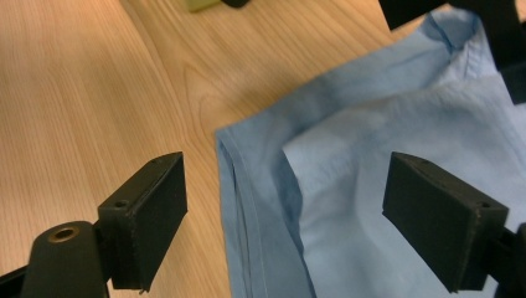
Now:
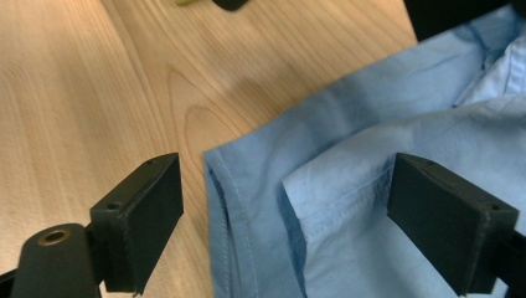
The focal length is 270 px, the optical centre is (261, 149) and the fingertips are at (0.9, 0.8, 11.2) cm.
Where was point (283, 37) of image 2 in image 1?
[280, 38]
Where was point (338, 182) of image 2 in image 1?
[330, 147]
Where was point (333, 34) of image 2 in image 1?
[322, 35]
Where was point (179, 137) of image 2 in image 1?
[194, 120]
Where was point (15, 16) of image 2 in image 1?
[54, 23]
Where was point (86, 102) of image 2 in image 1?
[116, 92]
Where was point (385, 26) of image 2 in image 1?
[367, 28]
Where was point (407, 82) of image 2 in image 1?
[384, 74]
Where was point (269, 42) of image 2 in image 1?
[268, 42]
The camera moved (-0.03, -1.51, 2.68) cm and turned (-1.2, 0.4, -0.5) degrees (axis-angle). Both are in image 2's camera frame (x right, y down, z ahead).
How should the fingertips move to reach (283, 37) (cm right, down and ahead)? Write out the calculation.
In image 1: (280, 38)
Lens distortion: small
Corrected for the turn = (280, 38) rotated by (1.2, -0.4, 0.5) degrees = (279, 32)
Disparity in y = 32 - 37 = -5 px, too small to triangulate
Depth: about 15.6 cm
Right of the camera = (x - centre x) * depth / focal length = (283 - 261) * 15.6 / 270 = 1.3 cm
Down from the camera = (y - centre y) * depth / focal length = (37 - 149) * 15.6 / 270 = -6.5 cm
Offset = (right, down, depth) - fingertips = (1.3, -6.5, 15.6) - (0.9, 0.8, 11.2) = (0.4, -7.3, 4.4) cm
Would closing now pinch that exact spot? no
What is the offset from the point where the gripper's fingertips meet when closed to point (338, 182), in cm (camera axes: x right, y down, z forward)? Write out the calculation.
In image 1: (330, 147)
Lens distortion: small
Corrected for the turn = (330, 147) rotated by (1.2, -0.4, 0.5) degrees = (328, 142)
Disparity in y = 142 - 182 = -40 px
Pixels from centre = 142 - 149 = -7 px
Depth = (focal length * move down - pixels from centre * move ahead) / disparity = (270 * (-1.51) - (-7) * 2.68) / (-40) = (-407.7 - (-18.76)) / (-40) = -388.94 / (-40) = 9.7 cm
Right of the camera = (x - centre x) * depth / focal length = (338 - 261) * 9.7 / 270 = 2.8 cm
Down from the camera = (y - centre y) * depth / focal length = (182 - 149) * 9.7 / 270 = 1.2 cm
Offset = (right, down, depth) - fingertips = (2.8, 1.2, 9.7) - (0.9, 0.8, 11.2) = (1.9, 0.4, -1.5) cm
Would closing now pinch that exact spot? yes
